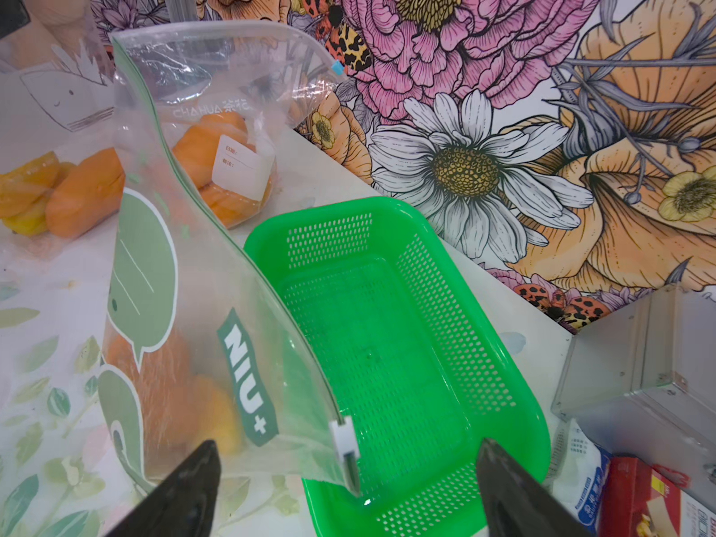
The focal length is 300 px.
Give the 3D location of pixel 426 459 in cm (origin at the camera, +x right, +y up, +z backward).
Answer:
(8.5, -22.1, -36.8)

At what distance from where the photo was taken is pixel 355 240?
0.471 metres

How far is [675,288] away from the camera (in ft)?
1.278

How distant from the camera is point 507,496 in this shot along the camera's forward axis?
3.11 inches

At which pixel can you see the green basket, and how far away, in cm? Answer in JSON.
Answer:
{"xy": [390, 349], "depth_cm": 43.0}

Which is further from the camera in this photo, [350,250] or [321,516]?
[350,250]

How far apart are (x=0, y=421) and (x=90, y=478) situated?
0.116 m

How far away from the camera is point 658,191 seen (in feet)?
1.191

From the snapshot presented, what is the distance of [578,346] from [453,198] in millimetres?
291

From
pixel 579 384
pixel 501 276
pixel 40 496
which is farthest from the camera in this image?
pixel 501 276

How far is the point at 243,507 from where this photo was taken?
1.011 feet

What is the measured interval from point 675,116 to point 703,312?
21.8cm

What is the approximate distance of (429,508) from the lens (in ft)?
0.990

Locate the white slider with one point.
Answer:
[344, 436]

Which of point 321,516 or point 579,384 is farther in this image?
point 579,384

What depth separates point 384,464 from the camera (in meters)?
0.355

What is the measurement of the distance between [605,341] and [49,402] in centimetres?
70.3

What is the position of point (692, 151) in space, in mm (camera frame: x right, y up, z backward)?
(348, 114, -332)

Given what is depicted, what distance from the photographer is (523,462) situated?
31.3 cm
